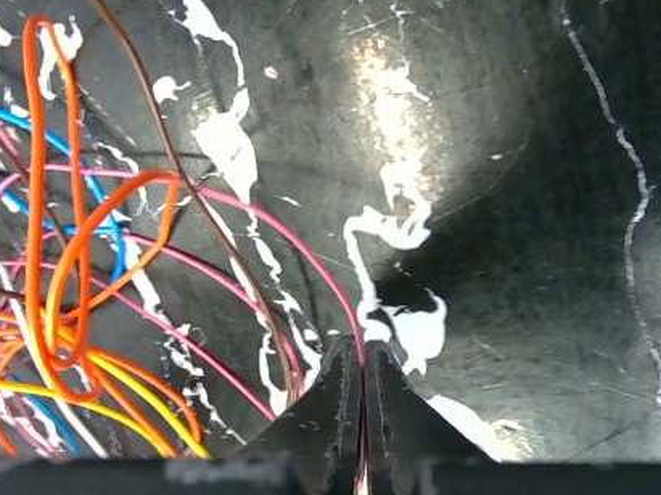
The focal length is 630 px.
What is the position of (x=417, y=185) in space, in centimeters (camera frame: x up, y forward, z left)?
(1.3, 13.3, -1.8)

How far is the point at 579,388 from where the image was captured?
14.0 cm

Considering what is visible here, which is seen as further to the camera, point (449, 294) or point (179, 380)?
point (179, 380)

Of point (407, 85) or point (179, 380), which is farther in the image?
point (179, 380)

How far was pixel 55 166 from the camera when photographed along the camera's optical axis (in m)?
0.171

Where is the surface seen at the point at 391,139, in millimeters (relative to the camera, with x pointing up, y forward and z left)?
(22, 131, -13)

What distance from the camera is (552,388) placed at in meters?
0.142

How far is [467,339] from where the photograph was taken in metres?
0.146

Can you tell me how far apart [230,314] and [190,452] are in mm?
63

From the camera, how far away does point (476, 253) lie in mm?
134

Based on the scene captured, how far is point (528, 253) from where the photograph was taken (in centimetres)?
13.0

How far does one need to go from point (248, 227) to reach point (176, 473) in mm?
124

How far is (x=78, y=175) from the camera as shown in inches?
6.46

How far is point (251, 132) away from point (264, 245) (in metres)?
0.029

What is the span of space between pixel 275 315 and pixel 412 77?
0.074 meters

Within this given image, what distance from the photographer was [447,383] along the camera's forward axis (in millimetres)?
154

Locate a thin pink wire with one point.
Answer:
(317, 264)

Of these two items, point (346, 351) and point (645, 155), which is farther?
point (346, 351)
